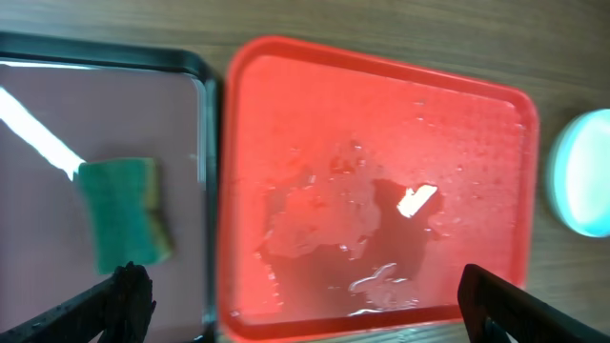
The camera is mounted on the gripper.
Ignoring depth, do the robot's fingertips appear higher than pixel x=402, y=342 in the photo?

Yes

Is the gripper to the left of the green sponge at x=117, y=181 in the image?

No

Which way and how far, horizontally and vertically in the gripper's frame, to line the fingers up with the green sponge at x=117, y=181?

Left 14.9 cm, down 4.2 cm

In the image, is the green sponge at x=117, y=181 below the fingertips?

No

